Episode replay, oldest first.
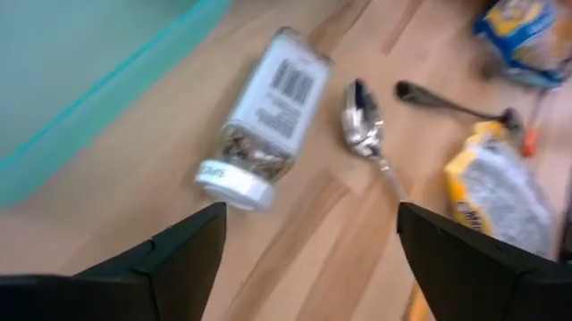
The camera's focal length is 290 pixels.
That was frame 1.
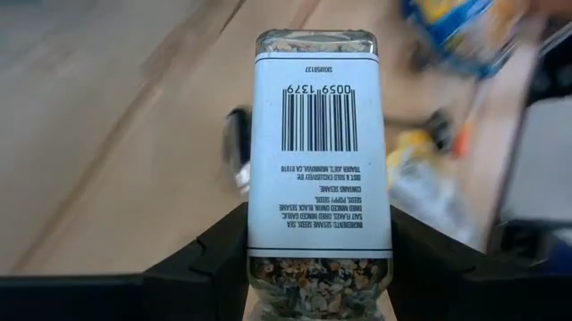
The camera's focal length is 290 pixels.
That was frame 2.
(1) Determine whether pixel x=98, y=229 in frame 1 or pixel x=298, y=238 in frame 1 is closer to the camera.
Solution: Pixel x=98, y=229 in frame 1.
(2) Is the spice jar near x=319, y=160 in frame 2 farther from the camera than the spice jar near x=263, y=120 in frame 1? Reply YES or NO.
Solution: NO.
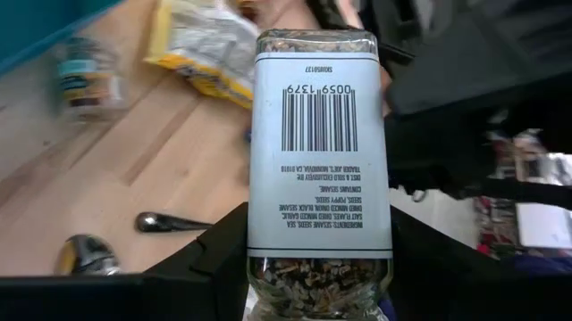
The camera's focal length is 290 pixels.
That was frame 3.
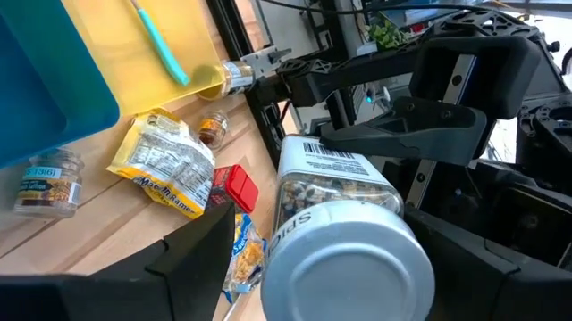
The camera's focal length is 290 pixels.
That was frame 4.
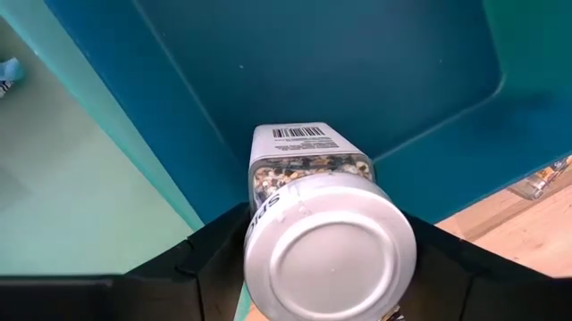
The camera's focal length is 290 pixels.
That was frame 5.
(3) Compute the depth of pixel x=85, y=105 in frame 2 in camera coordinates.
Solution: Roughly 14.7cm.
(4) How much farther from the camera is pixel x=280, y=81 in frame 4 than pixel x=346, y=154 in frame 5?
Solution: 48.1cm.
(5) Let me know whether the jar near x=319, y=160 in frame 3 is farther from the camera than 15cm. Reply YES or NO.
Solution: NO.
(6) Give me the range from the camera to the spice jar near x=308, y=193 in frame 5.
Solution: Roughly 6.5cm.
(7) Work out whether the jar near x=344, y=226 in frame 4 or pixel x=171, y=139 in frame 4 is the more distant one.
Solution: Pixel x=171, y=139 in frame 4.
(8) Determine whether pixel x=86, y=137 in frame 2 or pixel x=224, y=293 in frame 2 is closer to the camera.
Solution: Pixel x=224, y=293 in frame 2.
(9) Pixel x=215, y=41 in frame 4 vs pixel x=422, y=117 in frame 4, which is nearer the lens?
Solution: Pixel x=422, y=117 in frame 4.
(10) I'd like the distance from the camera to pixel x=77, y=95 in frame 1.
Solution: Roughly 15.8cm.
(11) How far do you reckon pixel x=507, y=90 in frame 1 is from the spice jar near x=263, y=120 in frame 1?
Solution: Roughly 34.5cm.
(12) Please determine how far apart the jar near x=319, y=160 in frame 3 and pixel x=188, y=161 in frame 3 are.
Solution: Roughly 24.6cm.
